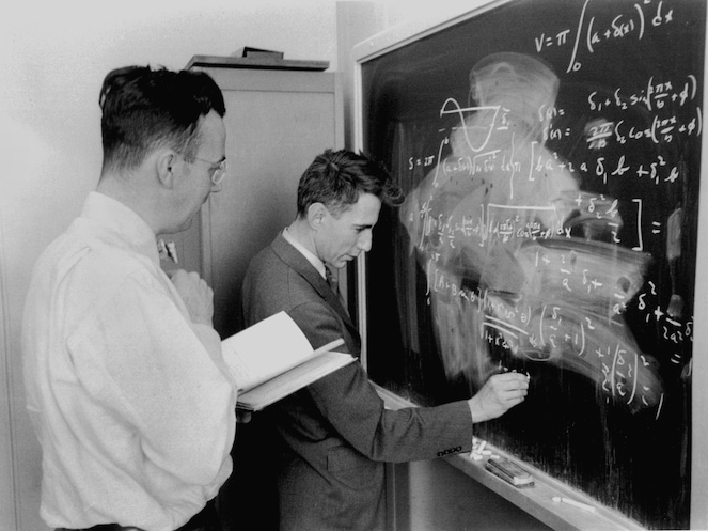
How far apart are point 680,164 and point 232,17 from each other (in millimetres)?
1920

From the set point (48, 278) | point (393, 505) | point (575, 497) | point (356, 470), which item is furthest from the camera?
point (393, 505)

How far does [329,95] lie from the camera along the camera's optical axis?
7.65 ft

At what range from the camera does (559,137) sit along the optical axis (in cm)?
136

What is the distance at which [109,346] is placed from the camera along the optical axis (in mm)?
1091

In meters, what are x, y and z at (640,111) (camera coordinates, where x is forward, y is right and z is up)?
(1.16, 0.46, 0.25)

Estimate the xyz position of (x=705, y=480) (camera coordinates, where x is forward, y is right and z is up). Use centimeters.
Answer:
(108, 53, -32)

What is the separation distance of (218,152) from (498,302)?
2.25 feet

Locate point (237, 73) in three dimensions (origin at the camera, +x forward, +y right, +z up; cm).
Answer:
(223, -36, 59)

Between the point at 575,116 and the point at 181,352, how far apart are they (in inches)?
31.8

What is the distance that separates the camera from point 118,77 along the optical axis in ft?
4.04

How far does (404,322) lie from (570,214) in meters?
0.80

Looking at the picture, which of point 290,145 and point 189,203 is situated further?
point 290,145

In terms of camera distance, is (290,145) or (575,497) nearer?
(575,497)

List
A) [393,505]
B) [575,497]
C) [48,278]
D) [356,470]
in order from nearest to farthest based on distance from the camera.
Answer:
[48,278]
[575,497]
[356,470]
[393,505]

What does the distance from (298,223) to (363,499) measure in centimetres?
70

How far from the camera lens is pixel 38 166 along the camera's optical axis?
8.20 ft

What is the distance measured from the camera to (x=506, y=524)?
190 centimetres

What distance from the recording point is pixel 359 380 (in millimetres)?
1579

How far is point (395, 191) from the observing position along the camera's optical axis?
183 centimetres

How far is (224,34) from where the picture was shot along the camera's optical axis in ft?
8.52

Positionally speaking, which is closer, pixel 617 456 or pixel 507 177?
pixel 617 456

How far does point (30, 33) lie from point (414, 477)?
1.91 m
